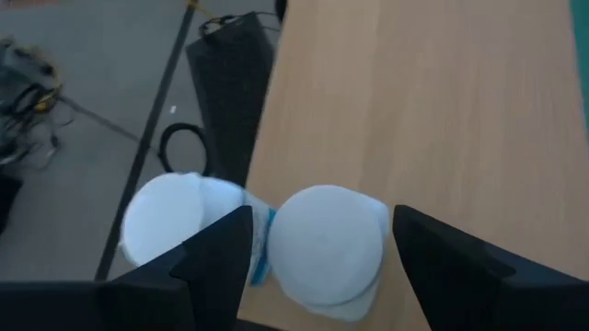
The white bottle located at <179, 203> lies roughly 5.5 centimetres from the fingertips.
